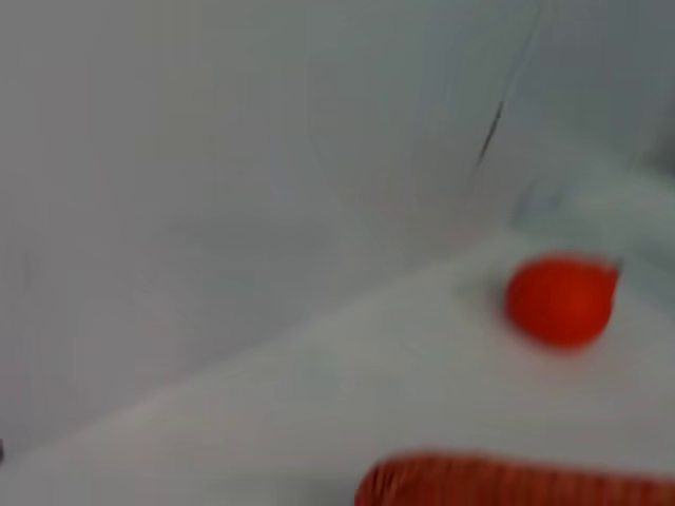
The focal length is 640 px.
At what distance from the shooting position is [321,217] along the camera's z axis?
1.366ft

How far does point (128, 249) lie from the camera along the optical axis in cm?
31.5

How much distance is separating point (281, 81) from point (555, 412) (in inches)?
12.30

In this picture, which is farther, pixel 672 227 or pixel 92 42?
pixel 672 227

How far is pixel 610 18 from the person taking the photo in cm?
53.1

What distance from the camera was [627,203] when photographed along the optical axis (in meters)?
0.765

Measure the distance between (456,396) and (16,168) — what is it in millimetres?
334

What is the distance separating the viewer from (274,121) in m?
0.329

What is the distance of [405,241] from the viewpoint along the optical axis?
1.716 ft

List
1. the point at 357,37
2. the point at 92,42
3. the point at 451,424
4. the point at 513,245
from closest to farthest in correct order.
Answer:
the point at 92,42 → the point at 357,37 → the point at 451,424 → the point at 513,245

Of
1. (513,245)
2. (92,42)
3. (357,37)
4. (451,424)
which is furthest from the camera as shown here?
(513,245)

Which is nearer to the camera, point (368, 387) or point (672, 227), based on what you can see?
point (368, 387)

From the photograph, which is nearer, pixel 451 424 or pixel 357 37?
pixel 357 37

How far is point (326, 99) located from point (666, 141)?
63.5 cm

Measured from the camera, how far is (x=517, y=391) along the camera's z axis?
1.573ft

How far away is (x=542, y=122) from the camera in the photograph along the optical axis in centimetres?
56.9

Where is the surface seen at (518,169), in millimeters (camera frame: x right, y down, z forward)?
(172, -80, 591)

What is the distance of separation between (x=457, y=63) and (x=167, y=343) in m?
0.254

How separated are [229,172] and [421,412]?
22.7 cm

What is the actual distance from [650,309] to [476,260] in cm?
16.0

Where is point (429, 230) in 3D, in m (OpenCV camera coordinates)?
(0.083, -0.021, 0.539)

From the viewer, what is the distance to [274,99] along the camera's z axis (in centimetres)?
31.8

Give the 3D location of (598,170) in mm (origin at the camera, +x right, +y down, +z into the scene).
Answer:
(302, -97, 730)
